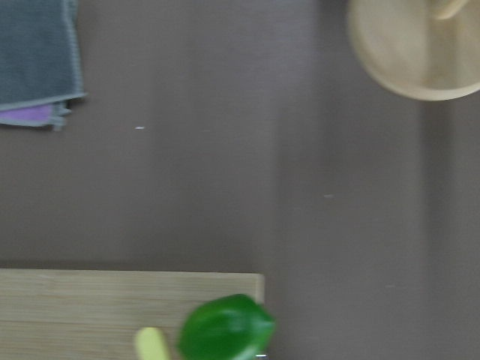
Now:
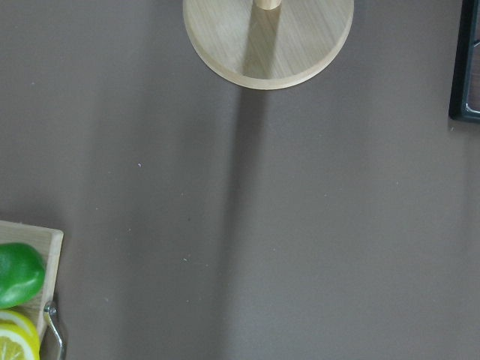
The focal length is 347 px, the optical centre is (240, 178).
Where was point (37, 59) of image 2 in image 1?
[153, 103]
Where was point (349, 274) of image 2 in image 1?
out of view
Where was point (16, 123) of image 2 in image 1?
[139, 169]
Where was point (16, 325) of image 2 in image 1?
out of view
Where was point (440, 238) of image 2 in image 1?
out of view
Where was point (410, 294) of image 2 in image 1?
out of view
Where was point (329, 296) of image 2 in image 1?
out of view
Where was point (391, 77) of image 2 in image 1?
out of view
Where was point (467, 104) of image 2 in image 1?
out of view
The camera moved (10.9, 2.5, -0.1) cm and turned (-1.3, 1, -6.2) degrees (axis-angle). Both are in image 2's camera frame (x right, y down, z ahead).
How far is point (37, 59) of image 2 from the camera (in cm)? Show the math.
Same point in image 1: (153, 103)
Lens distortion: small
Without the rotation = (153, 103) rotated by (1.3, -1, 6.2) degrees = (155, 85)
Disparity in x = 155 - 37 = 118 px
Pixels from centre = 155 - 240 = -85 px
Depth = (focal length · move right - pixels from centre · move ahead) / disparity = (347 · 10.9 - (-85) · (-0.1)) / 118 = (3782.3 - 8.5) / 118 = 3773.8 / 118 = 32.0 cm
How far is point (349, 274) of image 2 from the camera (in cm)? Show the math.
Same point in image 1: out of view, so can't triangulate
Depth ≈ 29.7 cm
